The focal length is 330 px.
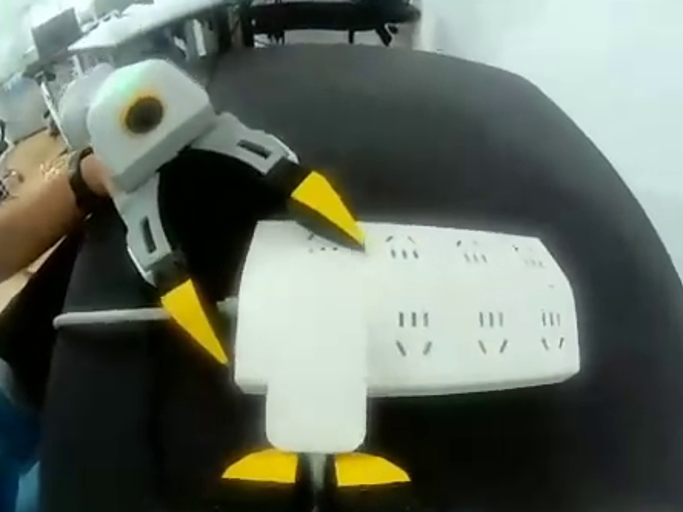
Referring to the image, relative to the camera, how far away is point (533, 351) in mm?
153

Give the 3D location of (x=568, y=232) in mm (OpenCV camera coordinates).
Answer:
(218, -30, 258)

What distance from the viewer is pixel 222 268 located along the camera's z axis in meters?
0.200

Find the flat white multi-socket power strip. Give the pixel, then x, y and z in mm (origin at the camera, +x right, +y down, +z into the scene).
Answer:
(437, 311), at (49, 27, 158)

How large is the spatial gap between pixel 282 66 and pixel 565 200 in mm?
411

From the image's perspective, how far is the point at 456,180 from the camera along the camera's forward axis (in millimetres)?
277

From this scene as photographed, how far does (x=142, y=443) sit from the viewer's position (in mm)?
129

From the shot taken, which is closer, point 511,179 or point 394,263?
point 394,263

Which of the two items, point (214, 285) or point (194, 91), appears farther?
point (214, 285)

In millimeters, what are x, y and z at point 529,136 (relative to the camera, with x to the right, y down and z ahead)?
(255, -170, 367)

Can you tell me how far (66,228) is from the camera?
0.716ft

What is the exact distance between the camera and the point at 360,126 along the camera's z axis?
31.7 centimetres

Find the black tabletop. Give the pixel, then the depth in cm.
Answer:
[516,143], 34.4 cm

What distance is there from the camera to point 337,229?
0.563 ft

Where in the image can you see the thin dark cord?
(316, 474)

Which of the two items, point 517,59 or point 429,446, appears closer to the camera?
point 429,446

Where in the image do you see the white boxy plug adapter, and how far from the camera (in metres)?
(311, 365), 0.102 metres

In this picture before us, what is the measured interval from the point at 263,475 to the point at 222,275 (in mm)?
144

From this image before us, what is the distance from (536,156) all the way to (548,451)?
0.328m

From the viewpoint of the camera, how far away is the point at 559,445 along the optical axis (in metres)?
0.144

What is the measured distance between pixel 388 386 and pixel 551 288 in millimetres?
120
